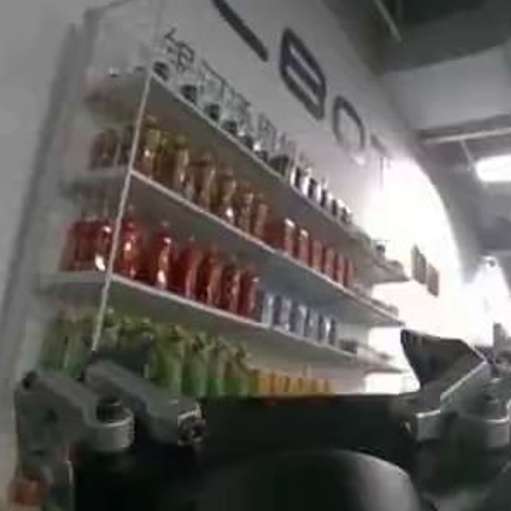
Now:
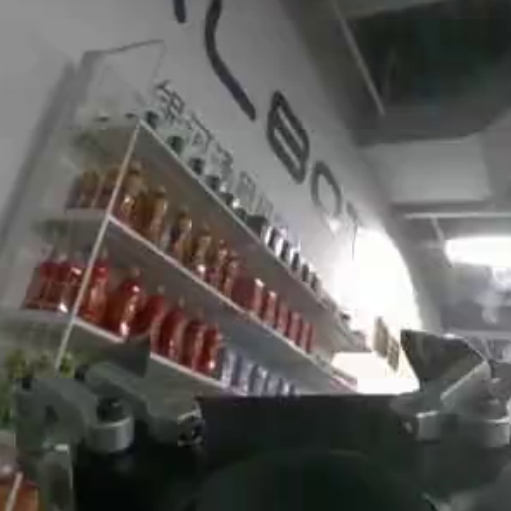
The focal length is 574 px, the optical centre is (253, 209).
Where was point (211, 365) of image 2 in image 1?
[250, 307]
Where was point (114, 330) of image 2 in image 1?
[152, 282]
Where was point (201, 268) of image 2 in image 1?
[229, 214]
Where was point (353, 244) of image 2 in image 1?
[381, 175]
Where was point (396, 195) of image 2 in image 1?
[420, 121]
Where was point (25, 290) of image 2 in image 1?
[60, 253]
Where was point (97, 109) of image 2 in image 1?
[106, 67]
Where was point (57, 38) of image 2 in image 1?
[57, 0]
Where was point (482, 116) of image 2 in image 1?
[502, 27]
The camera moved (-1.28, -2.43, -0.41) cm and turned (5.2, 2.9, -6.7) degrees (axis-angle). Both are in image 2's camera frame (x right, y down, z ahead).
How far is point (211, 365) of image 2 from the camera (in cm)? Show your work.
Same point in image 1: (250, 307)
Lens distortion: small
Without the rotation = (250, 307) rotated by (-5.2, -2.9, 6.7) degrees = (206, 359)
Parallax in y = 359 - 365 = -6 px, too small to triangulate
Depth ≈ 231.0 cm
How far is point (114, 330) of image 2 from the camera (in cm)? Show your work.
Same point in image 1: (152, 282)
Lens distortion: small
Without the rotation = (152, 282) rotated by (-5.2, -2.9, 6.7) degrees = (109, 322)
Parallax in y = 322 - 330 = -8 px, too small to triangulate
Depth ≈ 184.6 cm
